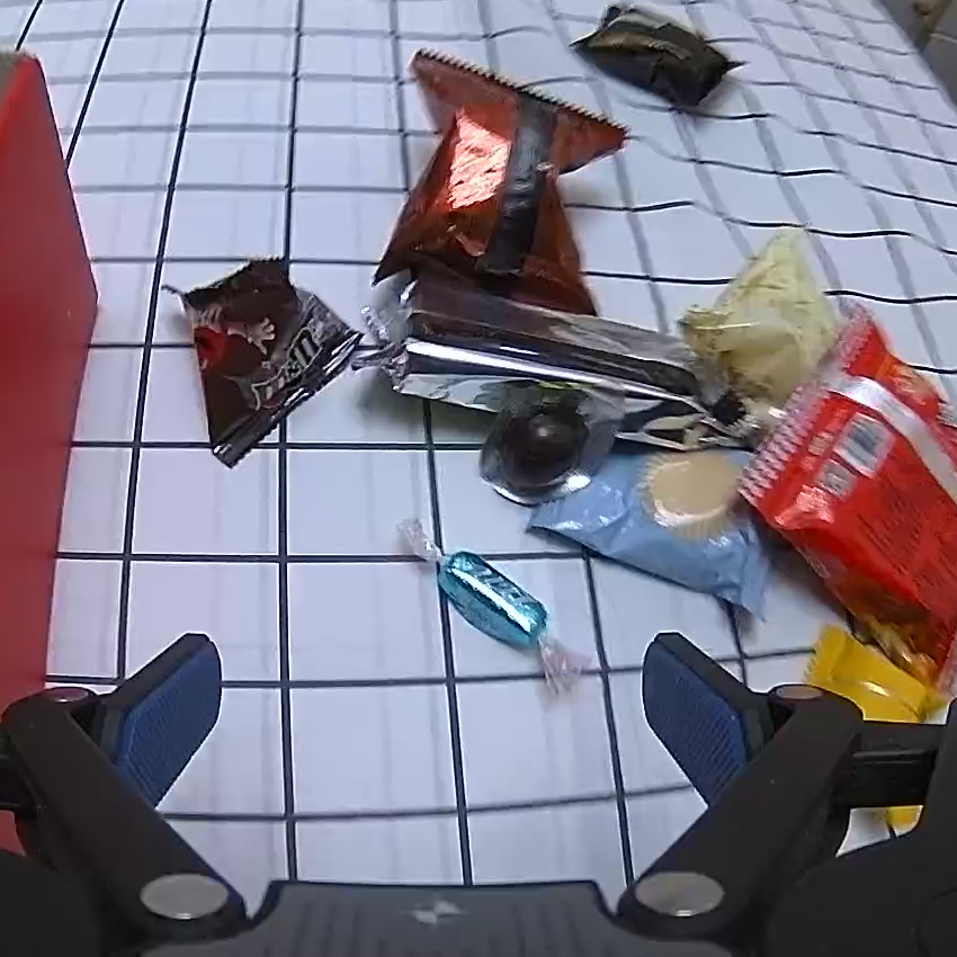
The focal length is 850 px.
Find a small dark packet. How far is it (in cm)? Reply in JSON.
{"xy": [264, 356], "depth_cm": 24.6}
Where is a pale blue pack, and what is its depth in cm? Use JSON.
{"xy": [669, 530], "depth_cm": 25.5}
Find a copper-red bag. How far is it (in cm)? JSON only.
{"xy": [494, 193], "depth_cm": 27.7}
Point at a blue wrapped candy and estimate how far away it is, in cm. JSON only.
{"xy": [494, 604], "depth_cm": 24.1}
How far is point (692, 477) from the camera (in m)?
0.260
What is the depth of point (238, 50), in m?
0.364
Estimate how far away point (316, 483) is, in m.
0.263
